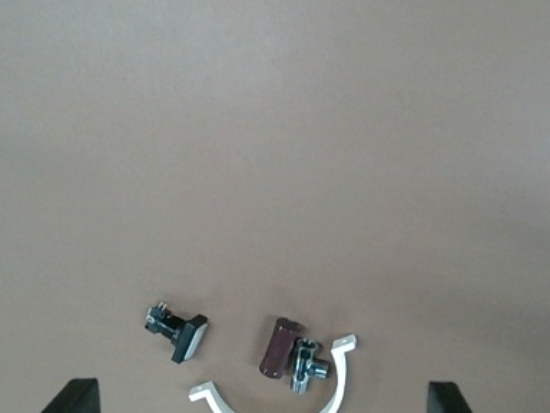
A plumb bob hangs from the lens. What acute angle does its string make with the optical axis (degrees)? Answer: 13 deg.
